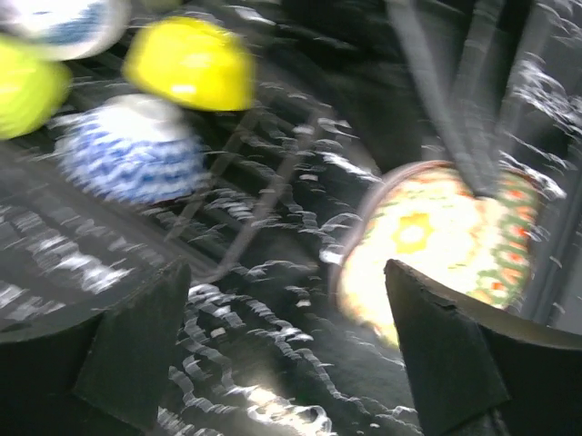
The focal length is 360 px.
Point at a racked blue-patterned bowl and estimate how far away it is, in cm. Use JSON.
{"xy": [132, 152], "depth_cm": 27.9}
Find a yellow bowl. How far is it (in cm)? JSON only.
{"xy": [185, 59], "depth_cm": 30.0}
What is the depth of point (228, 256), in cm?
37.0
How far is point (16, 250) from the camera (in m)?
0.364
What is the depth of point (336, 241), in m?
0.378
